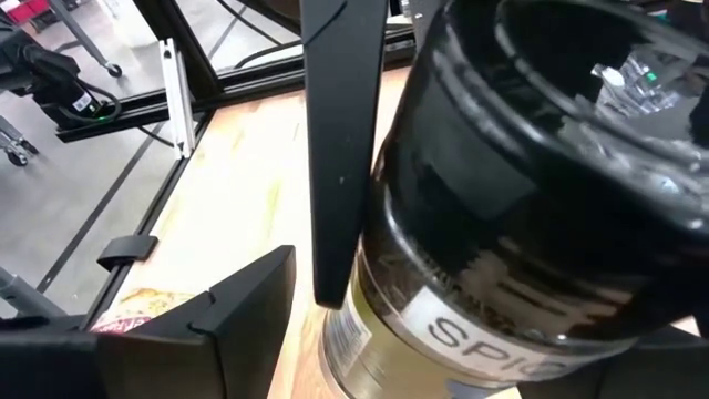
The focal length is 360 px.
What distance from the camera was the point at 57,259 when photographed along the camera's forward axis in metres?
1.746

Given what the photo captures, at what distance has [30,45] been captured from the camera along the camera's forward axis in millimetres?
485

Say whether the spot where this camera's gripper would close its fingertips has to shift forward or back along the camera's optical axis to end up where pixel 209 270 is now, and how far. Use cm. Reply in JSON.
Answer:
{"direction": "forward", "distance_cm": 20.2}

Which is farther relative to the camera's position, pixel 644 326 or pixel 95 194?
pixel 95 194

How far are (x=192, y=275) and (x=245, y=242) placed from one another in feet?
0.174

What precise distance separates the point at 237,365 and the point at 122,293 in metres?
0.319

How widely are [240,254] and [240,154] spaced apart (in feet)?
0.499

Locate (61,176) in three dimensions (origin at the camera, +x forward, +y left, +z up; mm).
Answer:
(2317, 1910, 154)

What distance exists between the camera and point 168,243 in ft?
1.148

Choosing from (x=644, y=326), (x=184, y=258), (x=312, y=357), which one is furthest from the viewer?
(x=184, y=258)

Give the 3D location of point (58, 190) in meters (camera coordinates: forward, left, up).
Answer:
(2.215, 1.847, 0.064)

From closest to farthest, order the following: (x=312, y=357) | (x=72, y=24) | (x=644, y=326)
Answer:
(x=644, y=326) < (x=312, y=357) < (x=72, y=24)

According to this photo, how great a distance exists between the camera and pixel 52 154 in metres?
2.594

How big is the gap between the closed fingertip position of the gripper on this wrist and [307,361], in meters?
0.159

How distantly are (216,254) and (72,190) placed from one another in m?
2.440

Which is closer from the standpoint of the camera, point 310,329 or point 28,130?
point 310,329

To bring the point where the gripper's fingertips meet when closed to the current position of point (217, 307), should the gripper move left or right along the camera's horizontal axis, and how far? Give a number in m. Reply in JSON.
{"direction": "left", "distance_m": 0.036}

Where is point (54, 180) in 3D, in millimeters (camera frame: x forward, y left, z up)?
(2316, 1952, 132)

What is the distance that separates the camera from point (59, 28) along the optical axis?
3418mm

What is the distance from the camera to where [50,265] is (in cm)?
172.6

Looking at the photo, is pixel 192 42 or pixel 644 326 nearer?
pixel 644 326

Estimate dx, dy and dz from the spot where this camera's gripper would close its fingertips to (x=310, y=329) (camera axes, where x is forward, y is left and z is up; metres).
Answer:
(0.140, 0.041, -0.071)

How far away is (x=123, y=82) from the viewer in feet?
10.231

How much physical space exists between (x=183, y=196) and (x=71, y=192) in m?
2.324

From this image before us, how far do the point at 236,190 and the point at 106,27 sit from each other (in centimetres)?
438.9

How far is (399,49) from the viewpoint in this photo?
0.454 m

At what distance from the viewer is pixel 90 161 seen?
2.356 metres
